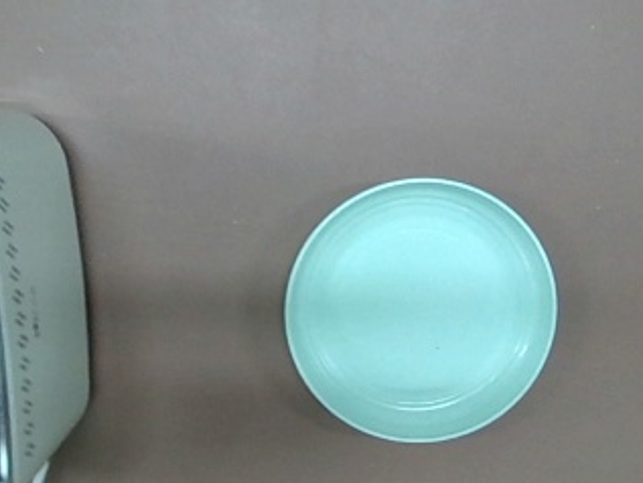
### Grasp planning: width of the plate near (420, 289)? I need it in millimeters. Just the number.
199

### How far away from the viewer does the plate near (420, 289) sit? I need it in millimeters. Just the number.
591

